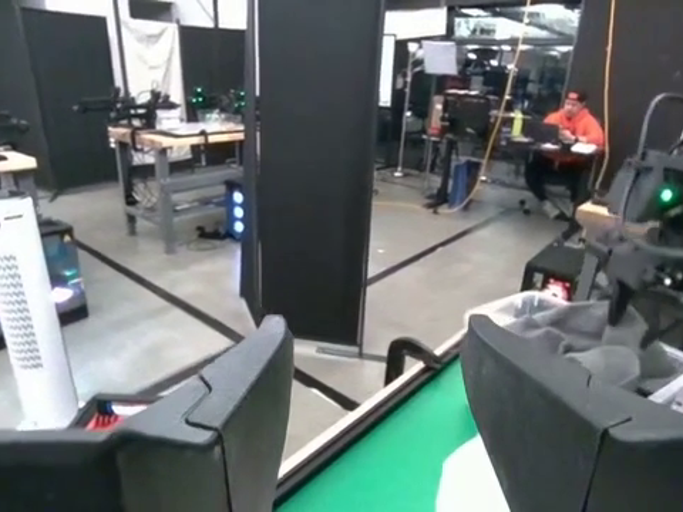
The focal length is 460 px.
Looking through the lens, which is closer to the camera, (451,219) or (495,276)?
(495,276)

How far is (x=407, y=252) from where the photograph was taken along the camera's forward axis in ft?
12.262

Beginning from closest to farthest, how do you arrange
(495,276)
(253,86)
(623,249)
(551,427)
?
(551,427) → (623,249) → (253,86) → (495,276)

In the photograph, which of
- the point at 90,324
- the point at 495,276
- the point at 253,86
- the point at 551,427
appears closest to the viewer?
the point at 551,427

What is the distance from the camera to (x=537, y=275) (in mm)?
2416

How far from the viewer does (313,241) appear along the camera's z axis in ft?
7.106

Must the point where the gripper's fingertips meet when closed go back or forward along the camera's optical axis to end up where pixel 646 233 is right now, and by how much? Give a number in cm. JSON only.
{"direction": "forward", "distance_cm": 42.5}

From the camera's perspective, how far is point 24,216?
1.434 m

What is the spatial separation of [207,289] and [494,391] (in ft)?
10.182

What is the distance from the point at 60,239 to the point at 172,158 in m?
1.345

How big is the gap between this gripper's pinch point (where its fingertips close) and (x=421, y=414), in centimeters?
63.9

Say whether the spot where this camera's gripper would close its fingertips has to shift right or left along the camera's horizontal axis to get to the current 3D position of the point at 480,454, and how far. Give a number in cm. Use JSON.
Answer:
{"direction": "right", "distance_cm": 16.0}

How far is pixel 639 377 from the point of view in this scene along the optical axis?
0.545 meters

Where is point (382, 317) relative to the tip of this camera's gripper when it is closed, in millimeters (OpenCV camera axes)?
(234, 352, 2662)

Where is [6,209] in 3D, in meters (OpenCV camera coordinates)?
(-1.029, -0.142, 1.381)

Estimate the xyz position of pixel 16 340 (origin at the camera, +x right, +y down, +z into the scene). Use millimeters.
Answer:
(-1133, 295, 1564)

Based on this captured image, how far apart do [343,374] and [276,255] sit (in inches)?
26.12

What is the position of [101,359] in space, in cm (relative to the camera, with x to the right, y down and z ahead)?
(-120.2, 51.7, 226.6)

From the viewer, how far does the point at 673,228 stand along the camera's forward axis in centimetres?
51.0

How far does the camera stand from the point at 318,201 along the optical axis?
2072 mm

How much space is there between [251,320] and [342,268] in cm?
78.5

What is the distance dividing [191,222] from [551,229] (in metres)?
3.404

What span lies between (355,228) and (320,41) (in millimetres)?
784

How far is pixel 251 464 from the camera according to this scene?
0.070 metres

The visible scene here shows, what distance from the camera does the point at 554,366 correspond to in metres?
0.077

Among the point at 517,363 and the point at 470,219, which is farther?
the point at 470,219

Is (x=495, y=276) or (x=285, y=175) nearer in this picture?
(x=285, y=175)
